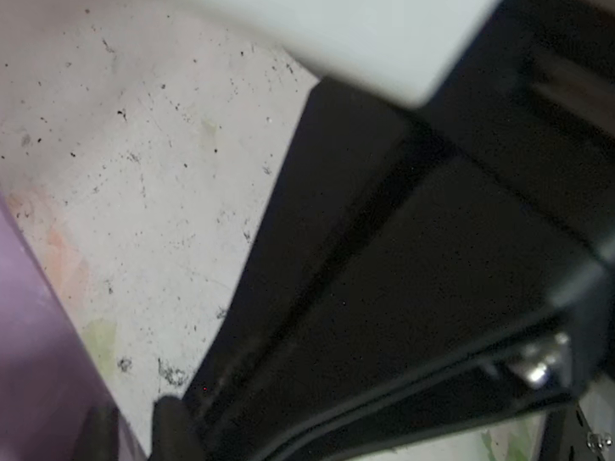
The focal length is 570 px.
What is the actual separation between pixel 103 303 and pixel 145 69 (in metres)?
0.090

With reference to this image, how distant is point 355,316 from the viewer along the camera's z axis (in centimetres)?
9.4

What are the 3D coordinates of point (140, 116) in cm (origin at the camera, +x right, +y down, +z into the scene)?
(-6.5, -4.2, 21.7)

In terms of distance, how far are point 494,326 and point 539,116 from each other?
1.19 inches

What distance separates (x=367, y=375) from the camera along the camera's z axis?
3.68 inches

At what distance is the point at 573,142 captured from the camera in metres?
0.086

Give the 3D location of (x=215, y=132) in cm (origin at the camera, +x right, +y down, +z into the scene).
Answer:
(-4.1, -4.0, 25.1)

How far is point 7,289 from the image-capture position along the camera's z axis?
0.291 feet

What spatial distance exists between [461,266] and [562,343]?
2.2 centimetres

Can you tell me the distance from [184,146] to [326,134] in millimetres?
147

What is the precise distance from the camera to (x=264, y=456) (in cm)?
10.7

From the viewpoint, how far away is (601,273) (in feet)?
0.271

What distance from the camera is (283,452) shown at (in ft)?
0.363

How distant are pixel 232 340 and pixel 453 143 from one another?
0.155 ft

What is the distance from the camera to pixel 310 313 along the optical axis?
0.325ft

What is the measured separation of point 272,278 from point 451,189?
0.032 metres

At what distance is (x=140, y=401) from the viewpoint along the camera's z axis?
0.664ft

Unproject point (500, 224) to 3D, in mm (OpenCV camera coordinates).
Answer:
(23, -2, 84)
